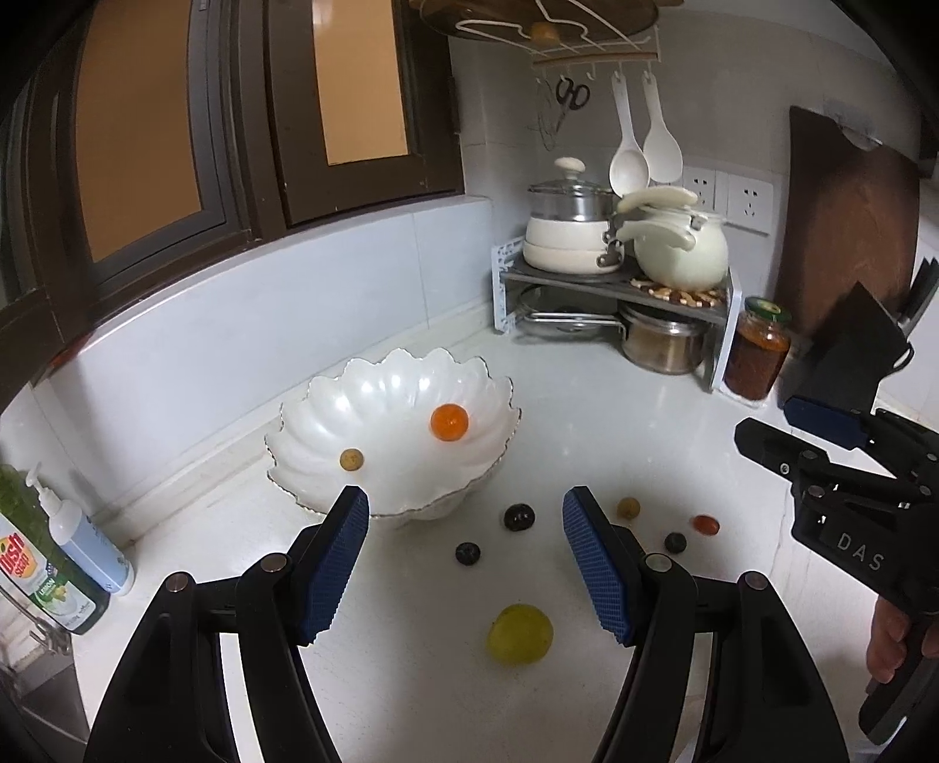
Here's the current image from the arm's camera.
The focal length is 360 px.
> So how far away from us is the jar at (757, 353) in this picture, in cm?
39.0 cm
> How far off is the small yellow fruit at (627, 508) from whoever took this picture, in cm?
31.2 cm
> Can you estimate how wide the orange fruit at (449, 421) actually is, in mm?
46 mm
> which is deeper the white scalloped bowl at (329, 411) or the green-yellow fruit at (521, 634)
the white scalloped bowl
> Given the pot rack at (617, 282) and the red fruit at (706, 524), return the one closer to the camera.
the red fruit
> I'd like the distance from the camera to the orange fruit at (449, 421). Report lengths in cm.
41.4 cm
